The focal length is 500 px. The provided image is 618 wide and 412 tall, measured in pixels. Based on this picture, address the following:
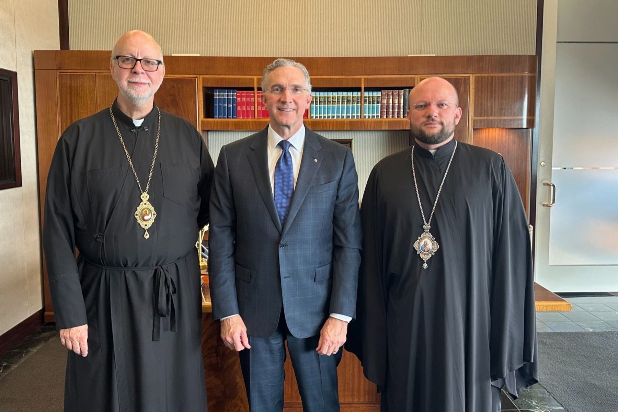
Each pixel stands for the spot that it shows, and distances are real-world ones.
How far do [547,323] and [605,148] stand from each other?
86.1 inches

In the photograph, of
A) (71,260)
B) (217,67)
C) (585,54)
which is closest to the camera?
(71,260)

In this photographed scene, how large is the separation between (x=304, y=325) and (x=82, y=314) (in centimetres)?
77

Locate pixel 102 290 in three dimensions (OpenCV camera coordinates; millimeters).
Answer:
(-722, 297, 1735)

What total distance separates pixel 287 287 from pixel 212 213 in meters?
0.39

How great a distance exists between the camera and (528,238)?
194 cm

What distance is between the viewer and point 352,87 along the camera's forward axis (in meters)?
4.61

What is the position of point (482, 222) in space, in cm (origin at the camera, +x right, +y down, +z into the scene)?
(66, 6, 189)

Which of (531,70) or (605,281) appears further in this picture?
(605,281)

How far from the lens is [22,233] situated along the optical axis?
13.3ft

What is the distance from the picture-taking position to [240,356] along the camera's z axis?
1.91m

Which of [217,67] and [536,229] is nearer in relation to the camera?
[217,67]

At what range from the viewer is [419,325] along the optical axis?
1.91 meters

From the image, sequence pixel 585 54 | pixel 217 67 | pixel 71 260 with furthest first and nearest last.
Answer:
pixel 585 54 → pixel 217 67 → pixel 71 260

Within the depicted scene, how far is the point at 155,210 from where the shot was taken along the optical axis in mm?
1748

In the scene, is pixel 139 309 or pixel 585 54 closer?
pixel 139 309

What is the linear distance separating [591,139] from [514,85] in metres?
1.44

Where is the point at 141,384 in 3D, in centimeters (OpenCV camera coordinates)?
(-59, 63, 174)

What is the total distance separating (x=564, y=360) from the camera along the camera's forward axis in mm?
3592

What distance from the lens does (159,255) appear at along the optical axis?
1740 millimetres

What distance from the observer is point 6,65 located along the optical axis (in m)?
3.85

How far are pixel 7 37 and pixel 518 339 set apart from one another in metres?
4.12

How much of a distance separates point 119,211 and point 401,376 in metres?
1.23
